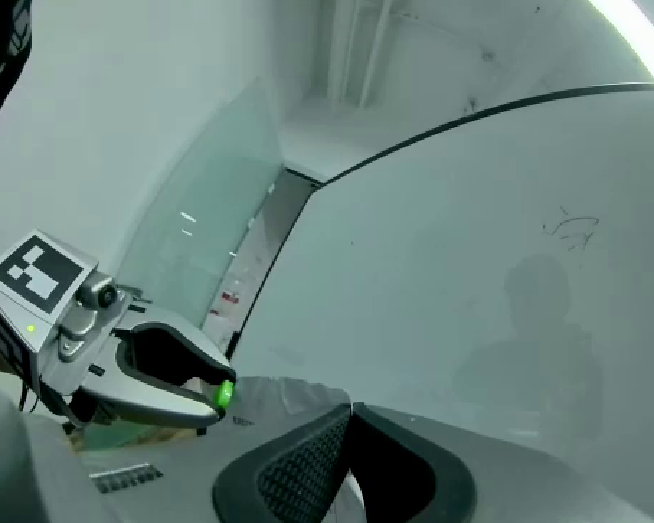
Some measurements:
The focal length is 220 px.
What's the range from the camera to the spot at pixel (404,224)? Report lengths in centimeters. The depth is 30.8 cm.
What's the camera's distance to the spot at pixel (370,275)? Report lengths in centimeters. Roughly 30.6 cm from the viewpoint.
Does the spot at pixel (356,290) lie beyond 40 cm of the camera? no
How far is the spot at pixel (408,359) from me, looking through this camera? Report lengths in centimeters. Around 19.0 cm.
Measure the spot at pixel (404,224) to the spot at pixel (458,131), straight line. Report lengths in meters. About 0.208 m, straight-line.
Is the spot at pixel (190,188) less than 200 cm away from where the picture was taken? yes
